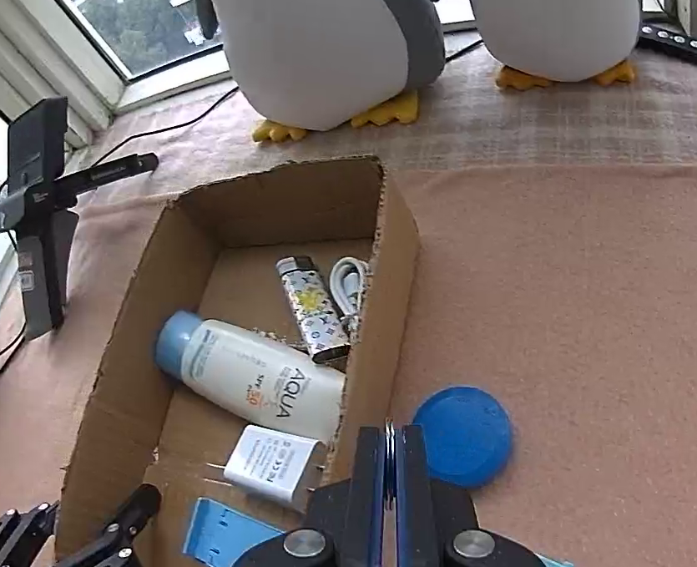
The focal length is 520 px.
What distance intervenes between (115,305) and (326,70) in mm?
259

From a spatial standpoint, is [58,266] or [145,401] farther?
[58,266]

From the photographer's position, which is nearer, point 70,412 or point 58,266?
point 70,412

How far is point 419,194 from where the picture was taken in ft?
1.092

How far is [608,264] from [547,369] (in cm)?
7.0

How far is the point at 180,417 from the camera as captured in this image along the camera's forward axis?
31.7 centimetres

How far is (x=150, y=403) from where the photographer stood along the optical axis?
0.314 metres

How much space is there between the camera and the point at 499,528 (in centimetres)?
21.0

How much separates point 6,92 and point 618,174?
692 millimetres

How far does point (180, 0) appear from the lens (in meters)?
0.506

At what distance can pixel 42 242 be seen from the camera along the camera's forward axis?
0.425 metres

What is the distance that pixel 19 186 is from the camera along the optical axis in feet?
1.393

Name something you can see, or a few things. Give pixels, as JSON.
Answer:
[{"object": "key ring", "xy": [391, 427]}]

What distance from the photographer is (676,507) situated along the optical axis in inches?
7.04

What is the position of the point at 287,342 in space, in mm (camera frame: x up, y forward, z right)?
(-35, 307, -37)

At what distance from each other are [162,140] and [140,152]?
3.3cm

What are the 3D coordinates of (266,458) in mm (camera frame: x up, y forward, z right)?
(-87, 247, -42)

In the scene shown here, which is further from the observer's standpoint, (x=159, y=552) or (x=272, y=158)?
(x=272, y=158)
